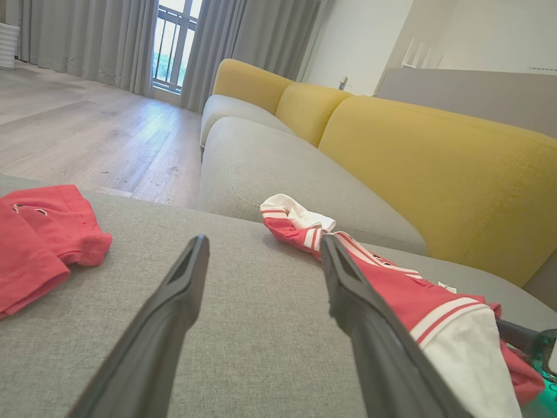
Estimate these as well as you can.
Input: I'd like the distance from the camera to the point at (21, 159). Report lengths in feet.
Output: 3.4 feet
Input: Based on this photo, what's the distance between the point at (268, 86) and the point at (225, 121) in feet?
Output: 4.8 feet
Input: Determine the distance from the point at (153, 92) to the point at (21, 159). Report lengths in feet.
Output: 8.2 feet
